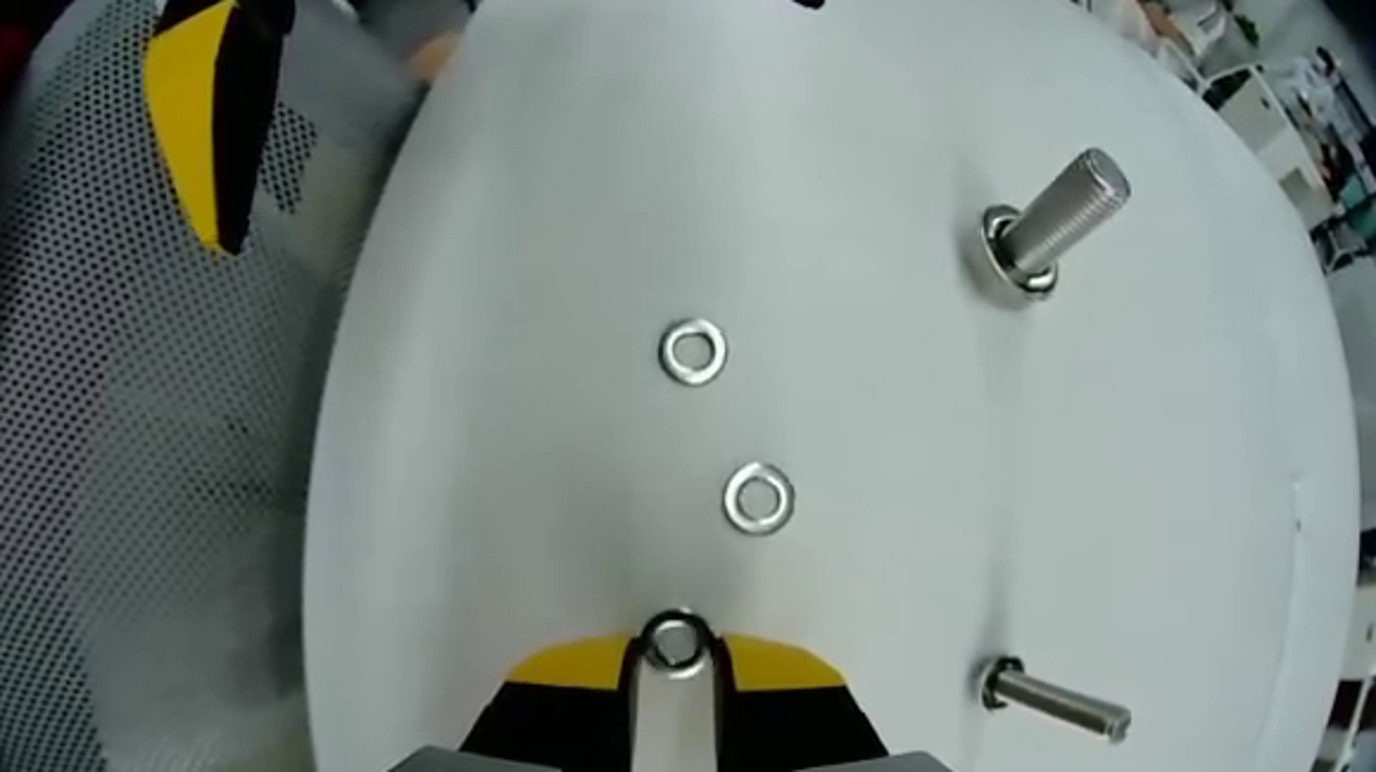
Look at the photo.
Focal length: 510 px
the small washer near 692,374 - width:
1.9 cm
